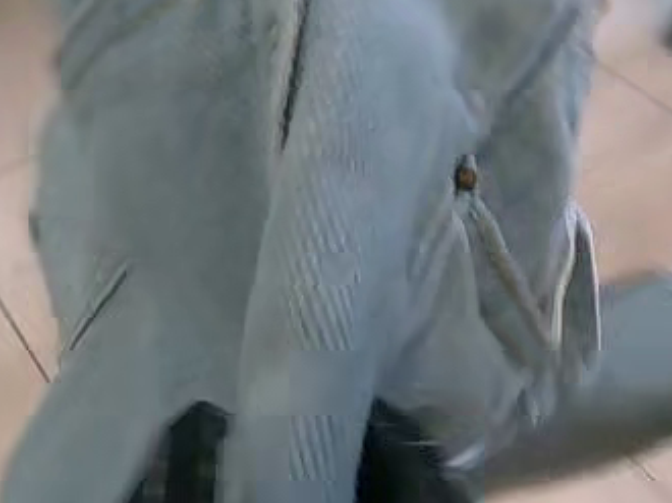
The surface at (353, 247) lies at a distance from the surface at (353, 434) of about 1.8cm.
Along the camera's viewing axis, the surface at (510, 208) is 14.7cm out.
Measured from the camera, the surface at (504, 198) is 14.6cm away.
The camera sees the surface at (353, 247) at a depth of 8.2cm.
